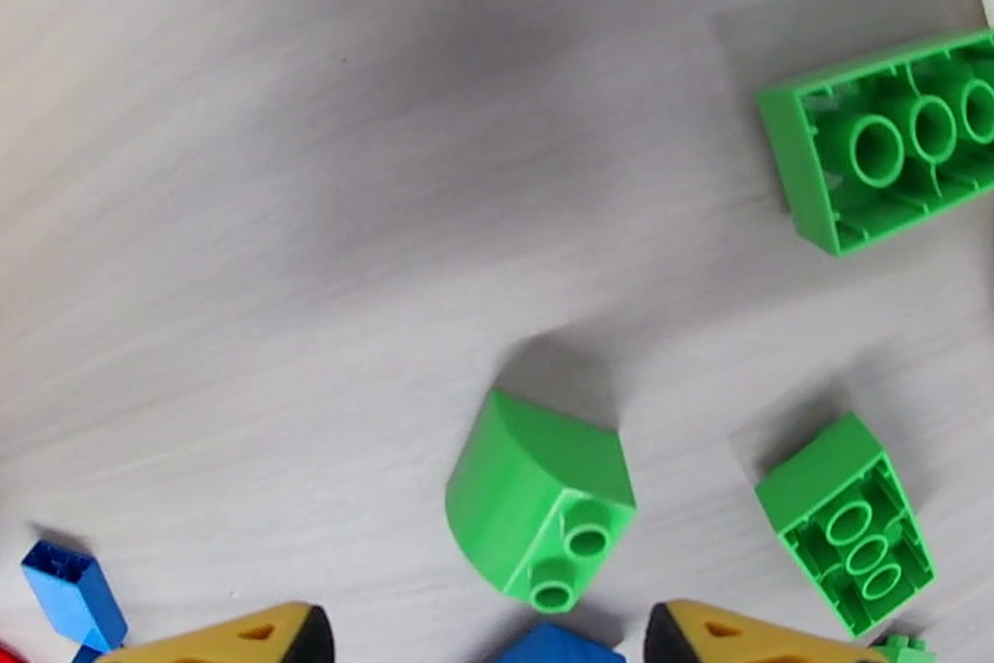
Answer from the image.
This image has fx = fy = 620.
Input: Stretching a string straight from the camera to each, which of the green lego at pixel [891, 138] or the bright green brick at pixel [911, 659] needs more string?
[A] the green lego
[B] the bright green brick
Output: [B]
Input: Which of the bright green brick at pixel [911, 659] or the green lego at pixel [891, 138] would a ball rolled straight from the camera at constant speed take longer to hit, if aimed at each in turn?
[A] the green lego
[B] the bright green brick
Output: [B]
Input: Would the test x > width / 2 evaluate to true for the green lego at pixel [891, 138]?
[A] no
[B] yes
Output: [B]
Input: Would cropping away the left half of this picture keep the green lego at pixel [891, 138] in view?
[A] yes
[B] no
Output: [A]
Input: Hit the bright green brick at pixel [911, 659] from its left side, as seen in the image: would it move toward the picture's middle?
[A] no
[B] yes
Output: [A]
